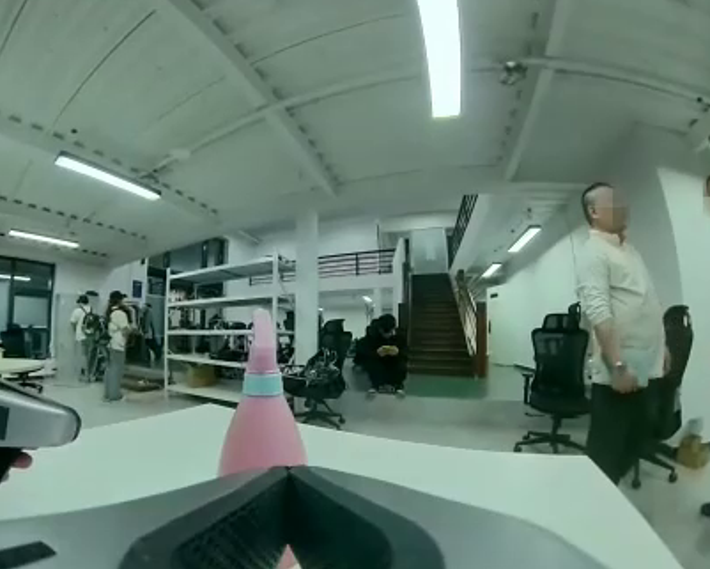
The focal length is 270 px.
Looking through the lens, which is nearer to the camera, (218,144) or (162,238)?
(218,144)

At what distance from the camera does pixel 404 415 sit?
2791mm

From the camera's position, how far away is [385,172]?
3.165 meters

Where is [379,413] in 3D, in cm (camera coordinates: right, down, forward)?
(32.8, 143.1, 283.6)

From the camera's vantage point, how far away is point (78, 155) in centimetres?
171.5

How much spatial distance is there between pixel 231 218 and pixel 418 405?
347.4 cm

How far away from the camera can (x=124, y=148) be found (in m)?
1.992

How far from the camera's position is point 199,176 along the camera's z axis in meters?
2.767

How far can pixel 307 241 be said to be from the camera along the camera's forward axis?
334.0cm

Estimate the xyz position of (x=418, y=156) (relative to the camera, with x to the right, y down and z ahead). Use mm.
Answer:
(703, -1352, 2880)

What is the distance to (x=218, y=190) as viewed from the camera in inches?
122.78

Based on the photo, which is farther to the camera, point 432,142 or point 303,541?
point 432,142

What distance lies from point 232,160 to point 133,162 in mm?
1102

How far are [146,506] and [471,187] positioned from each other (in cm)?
348.8

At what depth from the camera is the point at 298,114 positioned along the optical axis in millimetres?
2203

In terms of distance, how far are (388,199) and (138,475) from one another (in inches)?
132.05

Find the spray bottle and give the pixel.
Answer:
[261, 419]
